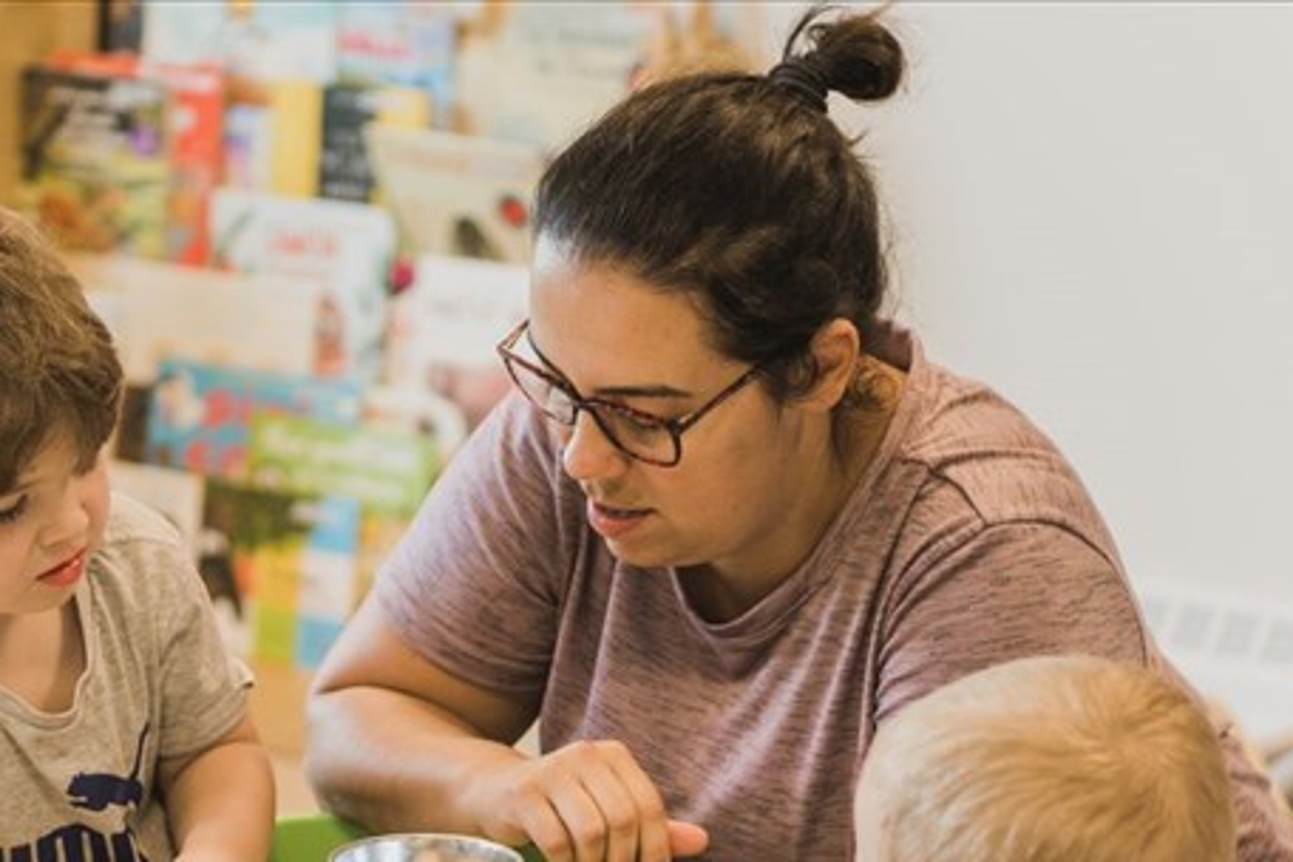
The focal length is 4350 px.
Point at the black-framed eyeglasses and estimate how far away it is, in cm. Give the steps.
Pixel: (608, 412)
Opposite edges: (503, 367), (687, 429)
Span in the image = √((687 − 503)² + (429 − 367)²) = 194 px
True span ≈ 11.1 cm
Distance = focal length × true span ÷ span in the image = 4350 × 11.1 ÷ 194 = 248.9 cm
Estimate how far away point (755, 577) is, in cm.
258.9
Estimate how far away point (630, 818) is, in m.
2.418
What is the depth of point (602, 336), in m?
2.460
